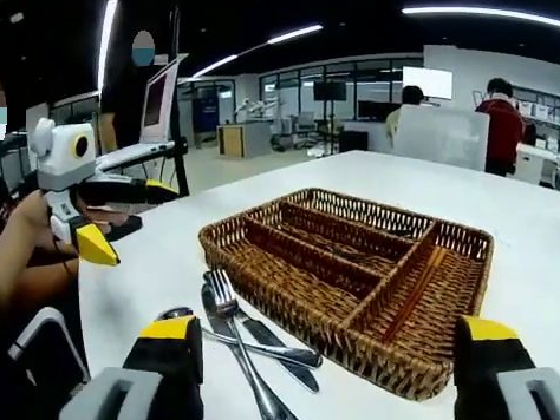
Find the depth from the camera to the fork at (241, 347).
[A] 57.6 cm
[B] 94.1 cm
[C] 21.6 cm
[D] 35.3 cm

C

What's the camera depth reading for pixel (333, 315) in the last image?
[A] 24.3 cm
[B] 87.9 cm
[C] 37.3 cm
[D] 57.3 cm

A

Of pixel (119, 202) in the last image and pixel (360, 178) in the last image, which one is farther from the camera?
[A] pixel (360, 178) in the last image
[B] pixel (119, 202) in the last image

A

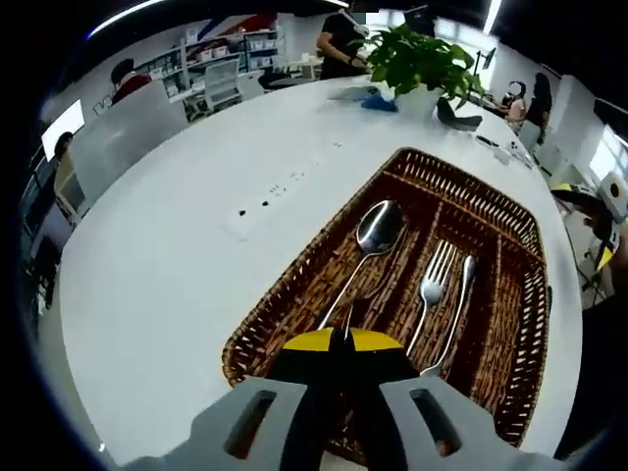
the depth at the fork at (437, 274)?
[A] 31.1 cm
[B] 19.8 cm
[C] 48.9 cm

B

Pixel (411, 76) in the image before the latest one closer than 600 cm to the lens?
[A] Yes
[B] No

A

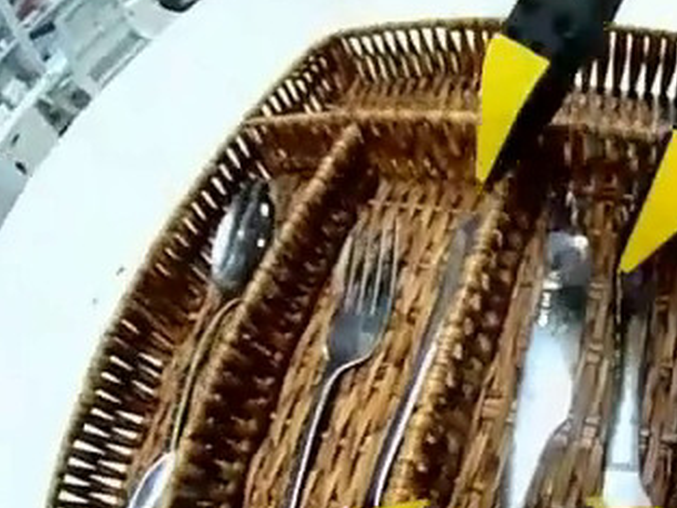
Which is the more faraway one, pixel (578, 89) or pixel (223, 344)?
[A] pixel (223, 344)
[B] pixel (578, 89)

B

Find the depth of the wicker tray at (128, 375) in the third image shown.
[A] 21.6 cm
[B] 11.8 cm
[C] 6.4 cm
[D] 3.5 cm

A

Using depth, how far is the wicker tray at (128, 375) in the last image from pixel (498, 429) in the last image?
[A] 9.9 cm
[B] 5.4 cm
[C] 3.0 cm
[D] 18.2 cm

D

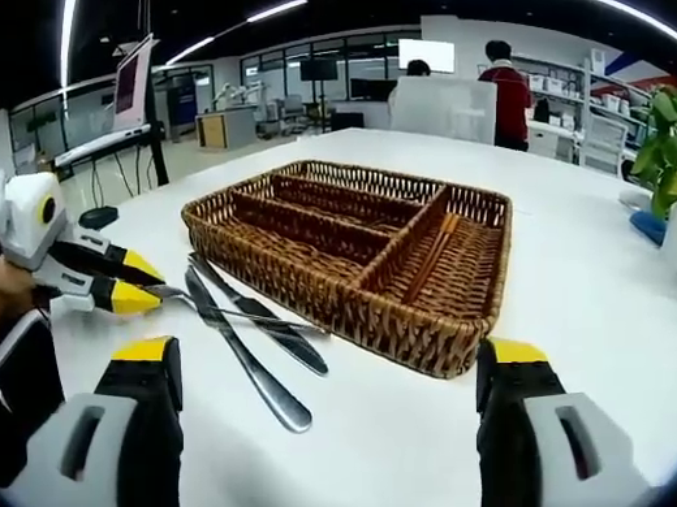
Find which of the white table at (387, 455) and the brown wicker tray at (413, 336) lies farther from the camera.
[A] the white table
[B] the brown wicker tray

B

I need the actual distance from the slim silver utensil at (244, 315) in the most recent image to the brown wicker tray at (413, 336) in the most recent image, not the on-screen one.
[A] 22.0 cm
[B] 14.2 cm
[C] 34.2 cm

B

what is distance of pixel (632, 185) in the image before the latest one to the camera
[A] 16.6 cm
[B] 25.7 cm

A

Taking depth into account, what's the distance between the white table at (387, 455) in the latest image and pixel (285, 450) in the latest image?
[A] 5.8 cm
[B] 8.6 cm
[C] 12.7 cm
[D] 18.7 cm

A

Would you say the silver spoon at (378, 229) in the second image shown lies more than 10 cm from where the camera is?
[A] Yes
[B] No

A

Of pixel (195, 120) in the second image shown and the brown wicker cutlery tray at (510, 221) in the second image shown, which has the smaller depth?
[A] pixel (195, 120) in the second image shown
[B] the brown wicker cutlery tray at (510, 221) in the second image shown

B

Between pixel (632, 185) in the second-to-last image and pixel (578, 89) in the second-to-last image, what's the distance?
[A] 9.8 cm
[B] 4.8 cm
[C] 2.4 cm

A

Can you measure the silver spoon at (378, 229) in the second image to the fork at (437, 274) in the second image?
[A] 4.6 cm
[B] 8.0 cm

B

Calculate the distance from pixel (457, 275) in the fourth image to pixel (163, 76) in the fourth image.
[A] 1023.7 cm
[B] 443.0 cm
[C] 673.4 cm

C

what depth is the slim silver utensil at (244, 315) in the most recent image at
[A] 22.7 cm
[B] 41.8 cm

A

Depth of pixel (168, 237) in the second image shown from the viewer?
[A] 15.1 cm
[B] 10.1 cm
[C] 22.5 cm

C

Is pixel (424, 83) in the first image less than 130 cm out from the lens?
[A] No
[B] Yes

A

